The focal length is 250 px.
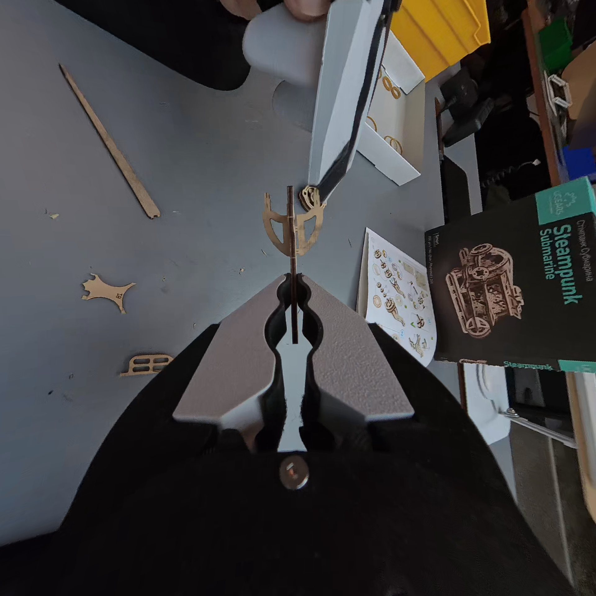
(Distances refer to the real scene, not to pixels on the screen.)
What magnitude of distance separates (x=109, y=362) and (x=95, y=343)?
0.014 metres

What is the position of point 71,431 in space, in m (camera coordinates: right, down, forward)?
(-0.130, 0.077, 0.144)

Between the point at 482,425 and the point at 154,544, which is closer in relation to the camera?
the point at 154,544

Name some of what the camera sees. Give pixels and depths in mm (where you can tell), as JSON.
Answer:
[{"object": "dark flat slat", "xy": [292, 306], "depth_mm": 132}, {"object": "small round layered hub", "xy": [309, 201]}, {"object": "loose offcut", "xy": [108, 291], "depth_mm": 159}]

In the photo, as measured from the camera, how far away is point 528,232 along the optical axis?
28.8 cm

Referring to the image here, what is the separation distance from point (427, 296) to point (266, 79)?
33.1 cm

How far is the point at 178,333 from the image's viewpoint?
0.596ft

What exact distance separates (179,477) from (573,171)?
2266 mm

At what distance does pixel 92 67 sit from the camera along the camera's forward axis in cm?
17.1

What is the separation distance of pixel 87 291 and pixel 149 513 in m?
0.158

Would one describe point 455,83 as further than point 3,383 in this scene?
Yes

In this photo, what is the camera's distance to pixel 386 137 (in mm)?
368

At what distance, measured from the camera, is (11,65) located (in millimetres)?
148

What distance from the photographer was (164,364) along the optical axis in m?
0.172

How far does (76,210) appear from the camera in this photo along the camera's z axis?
0.515 ft

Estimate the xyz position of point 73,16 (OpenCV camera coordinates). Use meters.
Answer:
(-0.151, -0.189, 0.168)

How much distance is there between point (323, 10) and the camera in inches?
4.07

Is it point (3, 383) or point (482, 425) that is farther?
point (482, 425)
